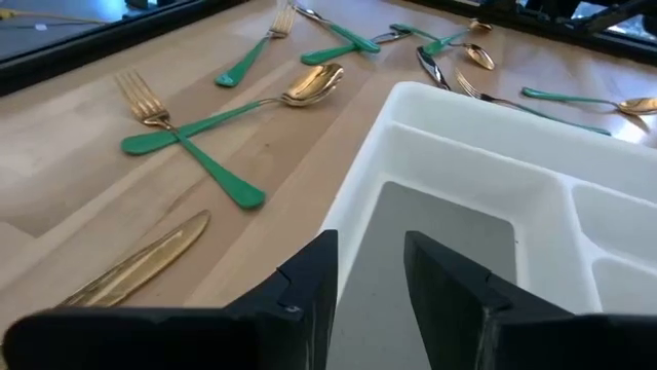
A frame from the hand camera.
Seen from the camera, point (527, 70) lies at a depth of 449 mm.
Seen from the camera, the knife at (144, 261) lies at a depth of 180 mm.
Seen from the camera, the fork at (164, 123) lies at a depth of 265 mm.
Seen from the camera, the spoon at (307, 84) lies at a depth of 313 mm.
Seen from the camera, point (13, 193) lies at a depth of 200 mm.
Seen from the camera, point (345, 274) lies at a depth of 183 mm.
